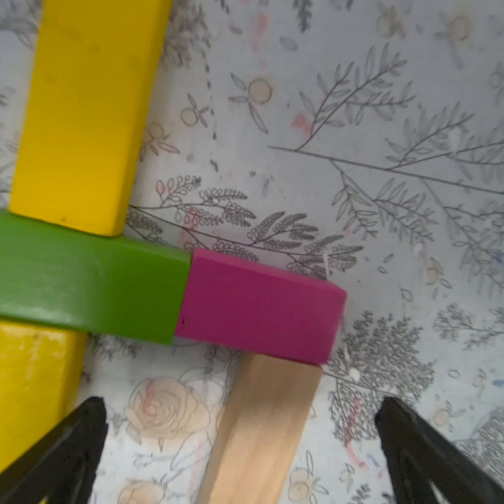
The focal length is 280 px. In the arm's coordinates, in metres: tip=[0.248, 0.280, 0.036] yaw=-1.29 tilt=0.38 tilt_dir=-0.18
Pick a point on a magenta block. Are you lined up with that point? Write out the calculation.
Magenta block: at (263, 305)
Spot straight below the gripper: (237, 385)
Offset right in the image ≈ 0.009 m
Offset up in the image ≈ 0.031 m
Image right, in the arm's axes = (cos(yaw), sin(yaw)) = (cos(-1.29), sin(-1.29)) = (0.277, -0.961)
Image up, in the arm's axes = (-sin(yaw), cos(yaw)) = (0.961, 0.277)
Move = offset right · image right + offset up · image up = 0.009 · (0.277, -0.961) + 0.031 · (0.961, 0.277) = (0.032, 0.000) m
New position = tip + move = (0.248, 0.280) + (0.032, 0.000) = (0.280, 0.280) m
Length of the move = √(0.032² + 0.000²) = 0.032 m
Lined up (within 0.02 m)? 0.032 ≥ 0.02, so no
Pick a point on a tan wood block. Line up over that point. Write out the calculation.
Tan wood block: at (263, 428)
Spot straight below the gripper: (237, 385)
Offset right in the image ≈ 0.011 m
Offset up in the image ≈ -0.018 m
Image right, in the arm's axes = (cos(yaw), sin(yaw)) = (cos(-1.29), sin(-1.29)) = (0.277, -0.961)
Image up, in the arm's axes = (-sin(yaw), cos(yaw)) = (0.961, 0.277)
Move = offset right · image right + offset up · image up = 0.011 · (0.277, -0.961) + (-0.018) · (0.961, 0.277) = (-0.014, -0.016) m
New position = tip + move = (0.248, 0.280) + (-0.014, -0.016) = (0.234, 0.264) m
Length of the move = √((-0.014)² + (-0.016)²) = 0.021 m
Lined up before moving (within 0.02 m)? 0.021 ≥ 0.02, so no
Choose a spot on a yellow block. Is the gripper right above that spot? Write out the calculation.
Yellow block: at (86, 117)
Spot straight below the gripper: (237, 385)
Offset right in the image ≈ -0.046 m
Offset up in the image ≈ 0.087 m
Image right, in the arm's axes = (cos(yaw), sin(yaw)) = (cos(-1.29), sin(-1.29)) = (0.277, -0.961)
Image up, in the arm's axes = (-sin(yaw), cos(yaw)) = (0.961, 0.277)
Move = offset right · image right + offset up · image up = -0.046 · (0.277, -0.961) + 0.087 · (0.961, 0.277) = (0.071, 0.068) m
New position = tip + move = (0.248, 0.280) + (0.071, 0.068) = (0.319, 0.348) m
Length of the move = √(0.071² + 0.068²) = 0.098 m
Lined up (within 0.02 m)? 0.098 ≥ 0.02, so no
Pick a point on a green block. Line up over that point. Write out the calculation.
Green block: at (78, 274)
Spot straight below the gripper: (237, 385)
Offset right in the image ≈ -0.052 m
Offset up in the image ≈ 0.044 m
Image right, in the arm's axes = (cos(yaw), sin(yaw)) = (cos(-1.29), sin(-1.29)) = (0.277, -0.961)
Image up, in the arm's axes = (-sin(yaw), cos(yaw)) = (0.961, 0.277)
Move = offset right · image right + offset up · image up = -0.052 · (0.277, -0.961) + 0.044 · (0.961, 0.277) = (0.028, 0.062) m
New position = tip + move = (0.248, 0.280) + (0.028, 0.062) = (0.276, 0.342) m
Length of the move = √(0.028² + 0.062²) = 0.068 m
Lined up before moving (within 0.02 m)? 0.068 ≥ 0.02, so no
